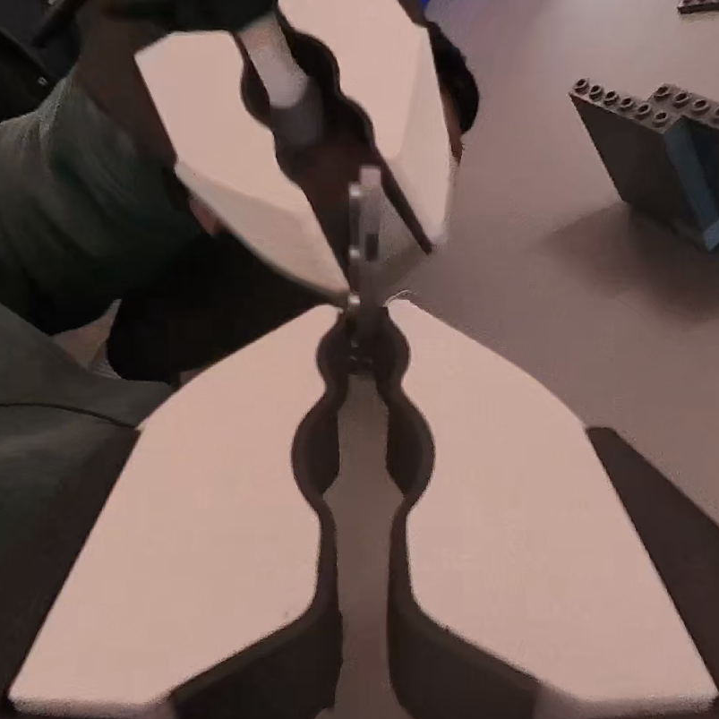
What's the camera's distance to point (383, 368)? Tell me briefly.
Somewhere near 12.1cm.
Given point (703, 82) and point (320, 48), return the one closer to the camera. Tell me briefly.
Looks like point (320, 48).
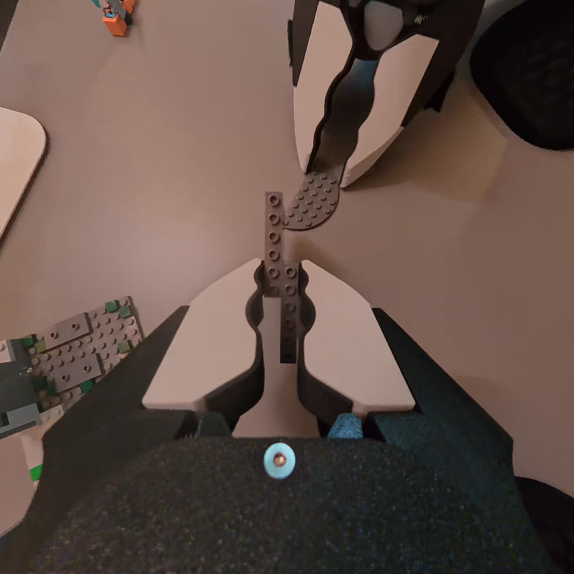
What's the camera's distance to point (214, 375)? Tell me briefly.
Somewhere near 6.9cm.
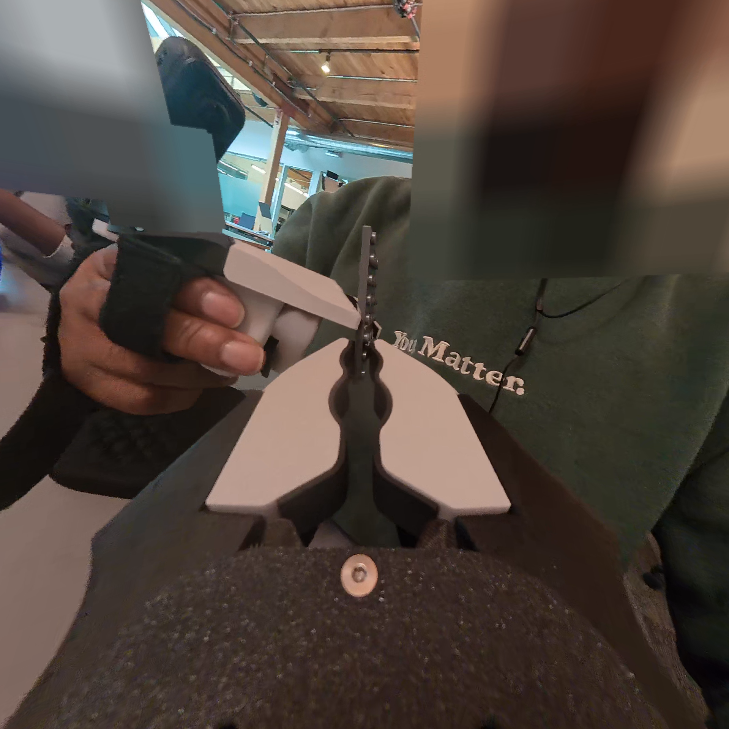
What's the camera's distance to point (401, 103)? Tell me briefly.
Somewhere near 417.0cm.
